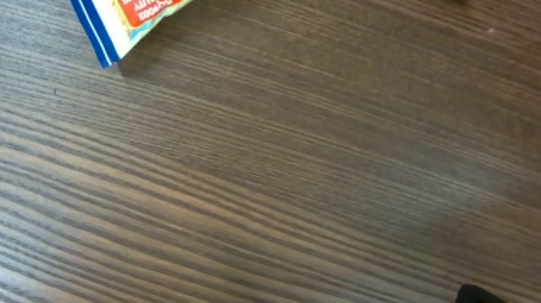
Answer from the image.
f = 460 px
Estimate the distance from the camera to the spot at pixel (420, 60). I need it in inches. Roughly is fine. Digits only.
10
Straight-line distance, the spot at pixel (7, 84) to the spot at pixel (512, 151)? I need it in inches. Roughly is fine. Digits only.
11
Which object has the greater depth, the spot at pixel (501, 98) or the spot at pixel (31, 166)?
spot at pixel (501, 98)
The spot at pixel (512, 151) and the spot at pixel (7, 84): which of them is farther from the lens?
spot at pixel (512, 151)
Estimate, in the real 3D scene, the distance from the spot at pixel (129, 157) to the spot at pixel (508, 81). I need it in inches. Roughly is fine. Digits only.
9
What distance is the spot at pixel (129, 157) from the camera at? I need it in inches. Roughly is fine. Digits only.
10
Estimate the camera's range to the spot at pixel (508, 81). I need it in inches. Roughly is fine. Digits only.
11
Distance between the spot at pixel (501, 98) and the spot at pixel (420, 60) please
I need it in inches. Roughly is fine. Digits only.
2
